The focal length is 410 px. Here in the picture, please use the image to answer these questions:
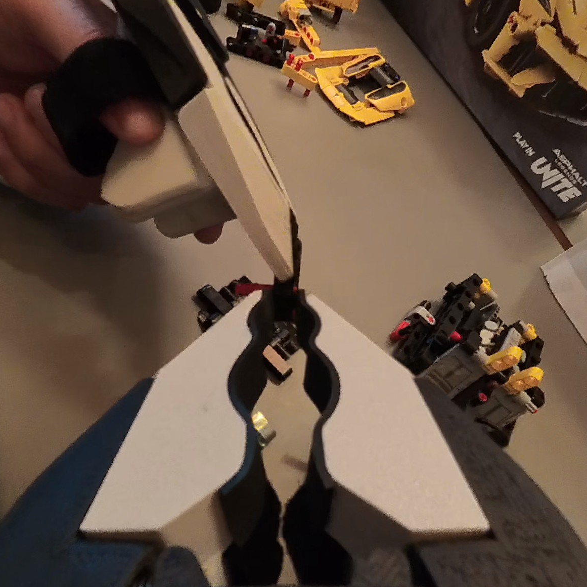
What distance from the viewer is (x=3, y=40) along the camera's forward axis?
16.4cm

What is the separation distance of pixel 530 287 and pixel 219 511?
0.385 m

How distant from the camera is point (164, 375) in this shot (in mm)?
94

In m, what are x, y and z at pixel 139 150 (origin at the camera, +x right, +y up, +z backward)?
(-0.055, 0.050, -0.151)

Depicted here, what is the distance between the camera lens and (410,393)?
0.291 feet

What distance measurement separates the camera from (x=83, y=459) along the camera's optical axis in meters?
0.071

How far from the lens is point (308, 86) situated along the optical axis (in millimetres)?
376

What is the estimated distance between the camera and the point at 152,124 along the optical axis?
0.146m

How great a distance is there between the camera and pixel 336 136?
37.3 centimetres

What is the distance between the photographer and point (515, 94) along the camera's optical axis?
1.500ft

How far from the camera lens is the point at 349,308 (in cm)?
27.7

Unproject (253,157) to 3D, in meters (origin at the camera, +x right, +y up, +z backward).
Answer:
(-0.014, 0.044, -0.142)

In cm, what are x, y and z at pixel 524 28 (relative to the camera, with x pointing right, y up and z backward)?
(22.7, 25.7, -44.1)
